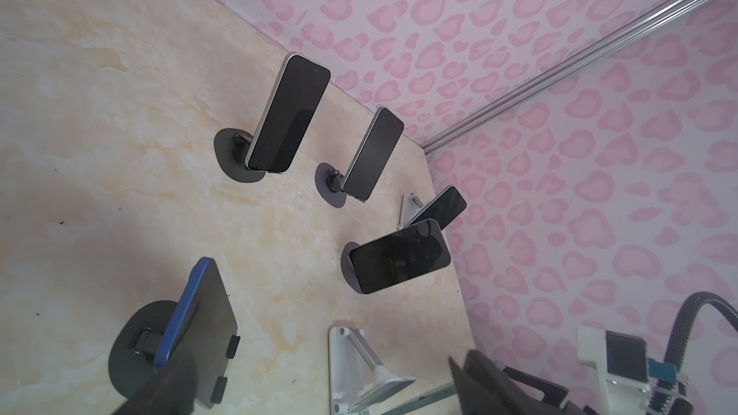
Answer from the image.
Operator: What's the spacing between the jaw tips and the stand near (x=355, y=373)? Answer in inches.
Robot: About 15.8 in
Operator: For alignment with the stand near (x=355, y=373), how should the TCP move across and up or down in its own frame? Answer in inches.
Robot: 1.8 in to the right, then 13.0 in down
